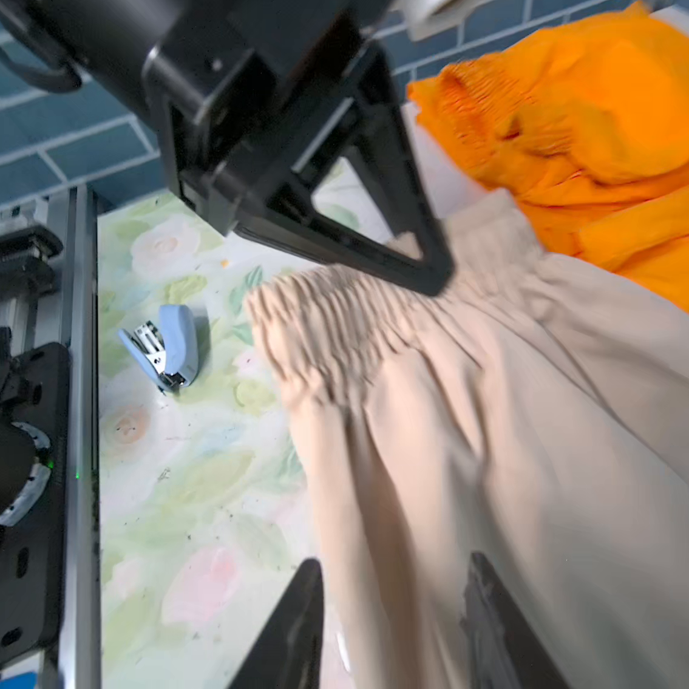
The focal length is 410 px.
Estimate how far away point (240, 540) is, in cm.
23.5
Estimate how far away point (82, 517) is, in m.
0.249
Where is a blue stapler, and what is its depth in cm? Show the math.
Position in the image: (166, 353)
Opposite edges: (154, 323), (189, 384)
Span in pixels = √((189 - 154)² + (384 - 323)²) = 70 px
Physical span ≈ 5.2 cm
Depth = focal length · physical span / span in pixels = 410 · 5.2 / 70 = 30.5 cm
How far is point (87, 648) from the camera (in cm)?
21.6
